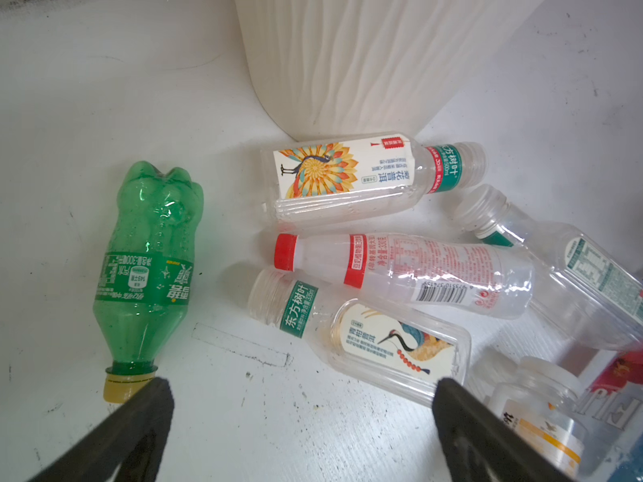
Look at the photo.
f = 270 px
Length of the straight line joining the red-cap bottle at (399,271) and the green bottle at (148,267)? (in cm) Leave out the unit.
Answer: 18.1
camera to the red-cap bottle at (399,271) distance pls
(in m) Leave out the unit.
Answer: 0.211
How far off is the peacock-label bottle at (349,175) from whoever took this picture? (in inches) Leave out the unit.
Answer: 8.2
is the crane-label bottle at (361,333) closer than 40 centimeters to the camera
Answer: Yes.
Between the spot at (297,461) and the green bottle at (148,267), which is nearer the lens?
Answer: green bottle at (148,267)
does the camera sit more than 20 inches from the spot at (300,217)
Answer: No.
